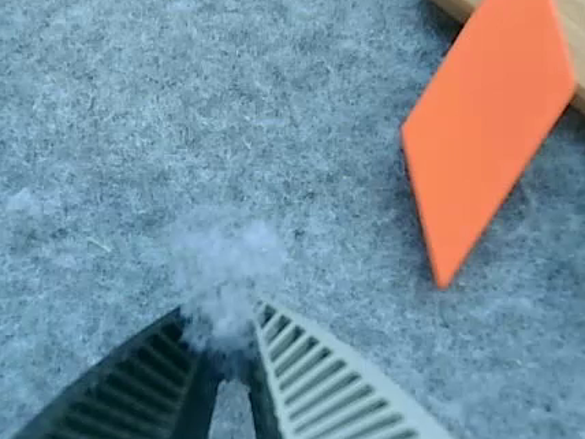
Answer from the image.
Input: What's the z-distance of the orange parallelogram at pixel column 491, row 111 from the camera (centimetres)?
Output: approximately 11.7cm
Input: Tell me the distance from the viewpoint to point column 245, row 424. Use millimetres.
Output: approximately 125mm
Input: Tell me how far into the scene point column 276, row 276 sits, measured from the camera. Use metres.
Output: approximately 0.127m
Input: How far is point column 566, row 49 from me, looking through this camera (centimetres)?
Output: approximately 11.5cm
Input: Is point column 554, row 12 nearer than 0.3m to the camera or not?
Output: yep
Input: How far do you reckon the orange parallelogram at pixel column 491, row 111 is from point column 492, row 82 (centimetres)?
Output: approximately 0.5cm
